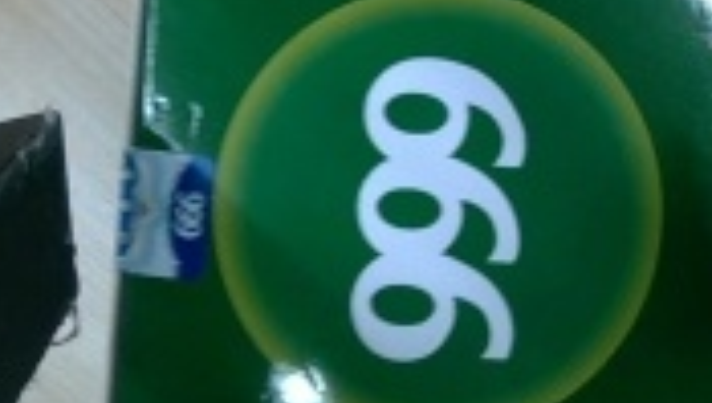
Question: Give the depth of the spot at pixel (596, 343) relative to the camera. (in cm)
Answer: Roughly 11.0 centimetres from the viewpoint.

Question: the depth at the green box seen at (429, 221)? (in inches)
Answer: Its depth is about 4.3 inches.

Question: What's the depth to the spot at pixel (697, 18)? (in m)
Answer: The depth is 0.108 metres.

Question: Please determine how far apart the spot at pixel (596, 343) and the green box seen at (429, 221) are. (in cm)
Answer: Close to 2.5 centimetres.

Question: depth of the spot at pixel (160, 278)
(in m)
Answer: It's 0.109 metres away.

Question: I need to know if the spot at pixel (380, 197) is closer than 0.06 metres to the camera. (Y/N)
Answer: N

